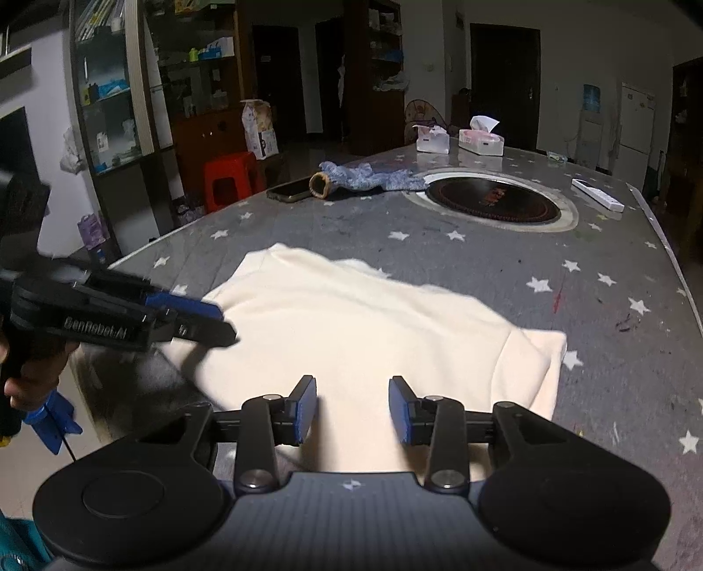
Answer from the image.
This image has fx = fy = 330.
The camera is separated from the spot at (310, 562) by 3.5 centimetres.
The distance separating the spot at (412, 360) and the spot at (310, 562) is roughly 15.8 centimetres.
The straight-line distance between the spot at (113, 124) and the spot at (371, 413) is 181.2 centimetres.
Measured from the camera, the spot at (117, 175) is 137.7 centimetres away.
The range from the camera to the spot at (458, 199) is 48.2 centimetres.
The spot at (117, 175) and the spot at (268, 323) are 184.9 centimetres apart.
